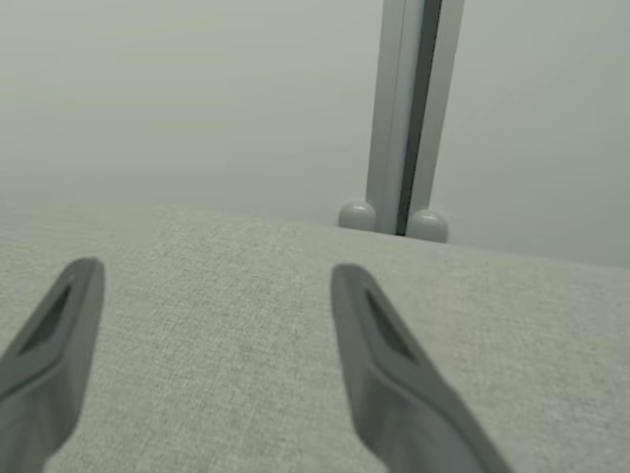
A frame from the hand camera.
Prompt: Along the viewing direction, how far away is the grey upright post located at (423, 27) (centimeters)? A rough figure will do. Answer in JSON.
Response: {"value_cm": 54}

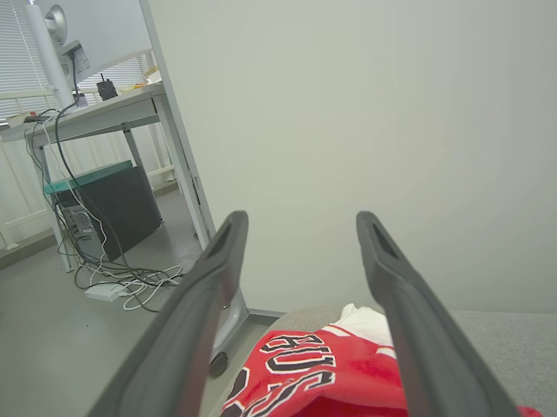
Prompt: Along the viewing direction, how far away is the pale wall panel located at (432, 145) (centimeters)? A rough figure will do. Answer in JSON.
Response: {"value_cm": 50}

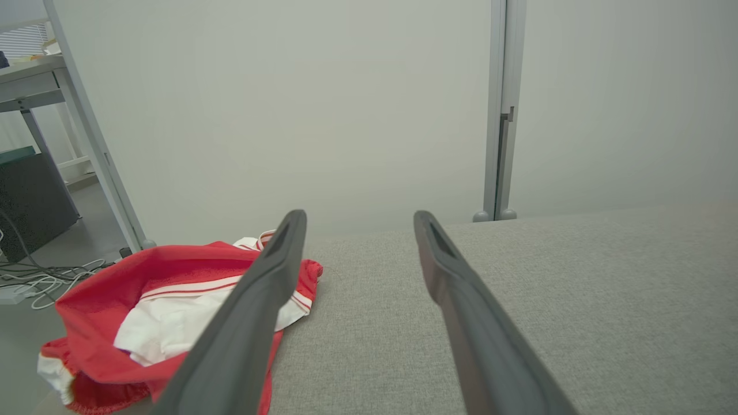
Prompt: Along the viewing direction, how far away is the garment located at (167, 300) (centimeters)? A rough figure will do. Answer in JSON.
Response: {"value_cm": 24}

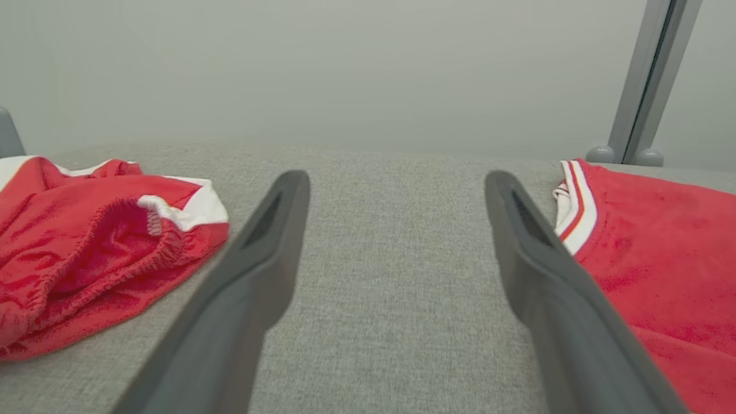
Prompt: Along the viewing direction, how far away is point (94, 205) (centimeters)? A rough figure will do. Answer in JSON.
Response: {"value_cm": 27}

